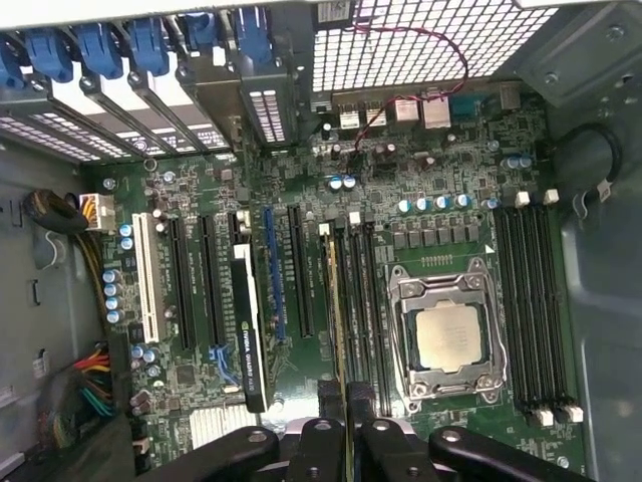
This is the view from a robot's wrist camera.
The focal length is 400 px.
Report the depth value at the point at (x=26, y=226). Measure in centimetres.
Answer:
21.3 cm
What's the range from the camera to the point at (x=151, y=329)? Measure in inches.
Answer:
10.2 in
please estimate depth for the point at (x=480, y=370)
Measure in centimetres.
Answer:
27.1 cm
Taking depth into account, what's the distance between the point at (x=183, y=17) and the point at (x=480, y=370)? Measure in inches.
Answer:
10.5 in
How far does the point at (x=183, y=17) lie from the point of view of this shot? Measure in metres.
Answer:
0.152 m
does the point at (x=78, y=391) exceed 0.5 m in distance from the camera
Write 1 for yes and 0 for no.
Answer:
0
